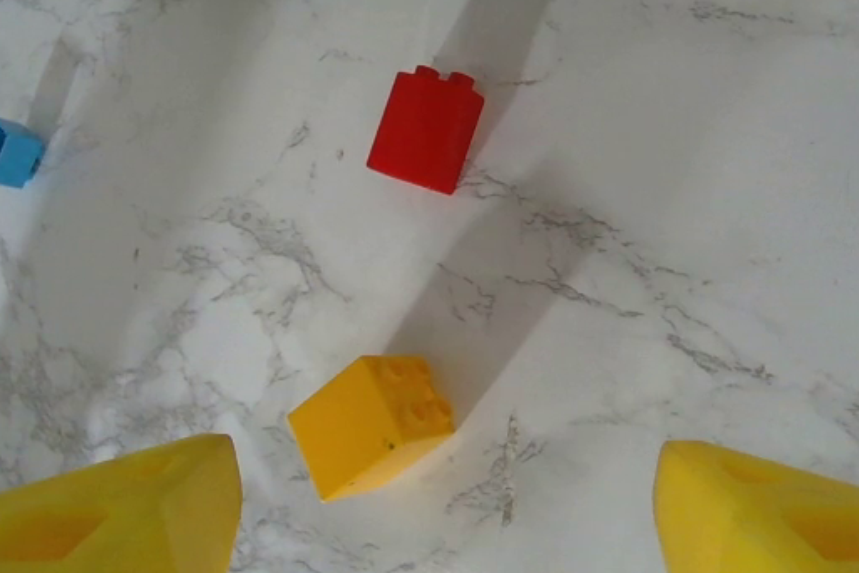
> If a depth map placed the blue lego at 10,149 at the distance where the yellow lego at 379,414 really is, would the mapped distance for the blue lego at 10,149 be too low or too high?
Too low.
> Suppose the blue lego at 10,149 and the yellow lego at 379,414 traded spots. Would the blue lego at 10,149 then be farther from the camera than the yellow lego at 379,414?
No.
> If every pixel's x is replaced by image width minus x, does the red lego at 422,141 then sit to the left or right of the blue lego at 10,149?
Left.
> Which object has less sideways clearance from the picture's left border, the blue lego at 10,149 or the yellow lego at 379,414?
The blue lego.
